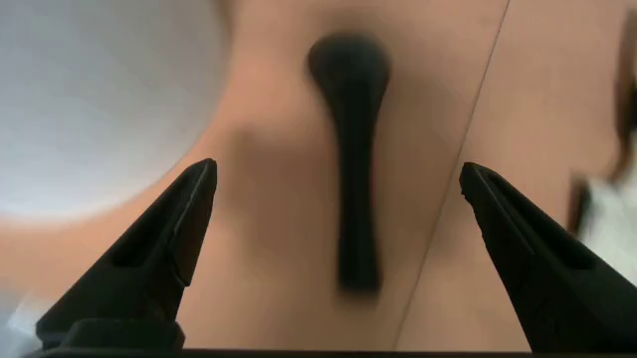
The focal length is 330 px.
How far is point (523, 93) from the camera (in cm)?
22.1
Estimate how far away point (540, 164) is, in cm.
20.4
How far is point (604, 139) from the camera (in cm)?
21.3
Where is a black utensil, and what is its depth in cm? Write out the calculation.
Pixel: (354, 149)
Endpoints: (344, 33), (379, 287)
Size in the image = √((379 − 344)² + (287 − 33)²) = 256 px
Actual size ≈ 15.7 cm
Distance = focal length × actual size / size in the image = 330 × 15.7 / 256 = 20.2 cm
